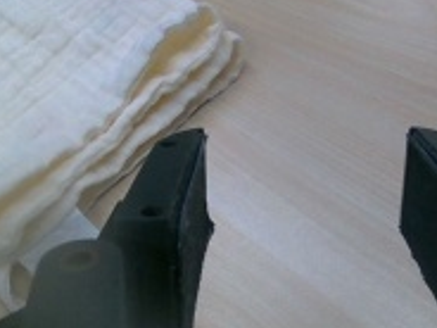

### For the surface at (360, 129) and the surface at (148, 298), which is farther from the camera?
The surface at (360, 129).

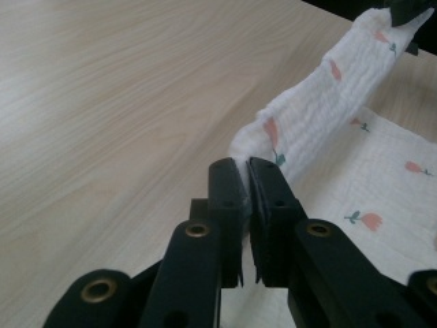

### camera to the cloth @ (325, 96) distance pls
19.3 cm.

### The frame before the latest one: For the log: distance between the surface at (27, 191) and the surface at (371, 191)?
12.9 cm.

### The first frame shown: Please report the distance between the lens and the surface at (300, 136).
20.2 cm.

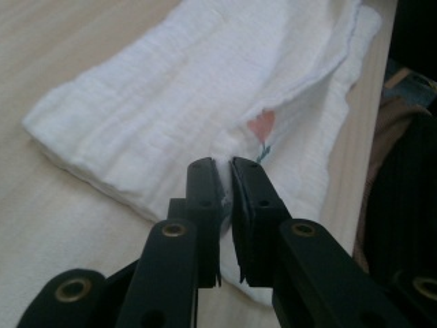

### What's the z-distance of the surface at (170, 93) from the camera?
15.6 cm.

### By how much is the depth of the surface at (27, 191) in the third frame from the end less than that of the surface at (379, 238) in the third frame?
3.6 cm.

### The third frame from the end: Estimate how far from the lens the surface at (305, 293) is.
16.6 cm.

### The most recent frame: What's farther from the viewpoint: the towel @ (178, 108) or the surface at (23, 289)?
The towel @ (178, 108).

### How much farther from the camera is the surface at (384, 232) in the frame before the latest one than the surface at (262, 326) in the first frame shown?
6.5 cm.

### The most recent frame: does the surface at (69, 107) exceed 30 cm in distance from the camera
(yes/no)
No.

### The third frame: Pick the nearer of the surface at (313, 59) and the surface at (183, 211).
The surface at (183, 211).

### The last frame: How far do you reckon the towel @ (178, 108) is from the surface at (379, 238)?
18.9 cm.

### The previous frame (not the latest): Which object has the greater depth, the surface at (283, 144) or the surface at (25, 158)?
The surface at (25, 158).

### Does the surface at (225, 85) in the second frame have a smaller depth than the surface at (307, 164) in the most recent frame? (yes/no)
No.

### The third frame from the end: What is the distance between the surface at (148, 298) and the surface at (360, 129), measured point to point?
14.1 cm.

